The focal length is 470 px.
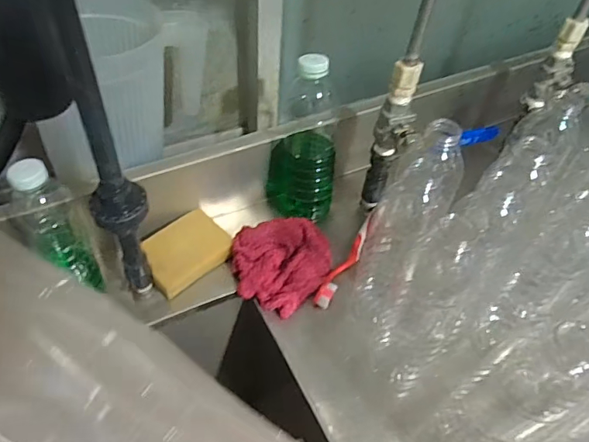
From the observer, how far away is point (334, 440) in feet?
1.45

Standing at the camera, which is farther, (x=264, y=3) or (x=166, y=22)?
(x=264, y=3)

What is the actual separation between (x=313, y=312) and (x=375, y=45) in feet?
1.30

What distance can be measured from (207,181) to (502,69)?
1.493 feet

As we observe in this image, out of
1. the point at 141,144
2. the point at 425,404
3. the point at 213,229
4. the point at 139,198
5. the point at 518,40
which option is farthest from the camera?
the point at 518,40

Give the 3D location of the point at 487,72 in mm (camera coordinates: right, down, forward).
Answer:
(277, -214, 707)

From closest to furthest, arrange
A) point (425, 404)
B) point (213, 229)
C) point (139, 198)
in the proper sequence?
1. point (139, 198)
2. point (425, 404)
3. point (213, 229)

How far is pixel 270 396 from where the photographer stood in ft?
1.73

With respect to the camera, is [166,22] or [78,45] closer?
[78,45]

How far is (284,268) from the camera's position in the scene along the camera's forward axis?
53.4 cm

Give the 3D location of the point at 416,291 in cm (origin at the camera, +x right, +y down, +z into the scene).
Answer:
(12.5, 7.2, 49.8)

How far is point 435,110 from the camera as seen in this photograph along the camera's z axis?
762mm

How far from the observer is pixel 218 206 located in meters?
0.62

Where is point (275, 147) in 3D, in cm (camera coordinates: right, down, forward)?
(-2.4, -8.9, 57.5)

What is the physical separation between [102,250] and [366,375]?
33.7 centimetres

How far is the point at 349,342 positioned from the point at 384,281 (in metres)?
0.08

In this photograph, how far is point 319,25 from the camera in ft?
2.02

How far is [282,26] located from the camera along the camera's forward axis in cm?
58.0

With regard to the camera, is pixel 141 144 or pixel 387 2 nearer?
pixel 141 144

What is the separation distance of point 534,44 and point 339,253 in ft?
1.69

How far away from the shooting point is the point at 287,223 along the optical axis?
1.870 feet

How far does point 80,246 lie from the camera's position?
491mm

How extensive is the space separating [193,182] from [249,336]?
0.672ft
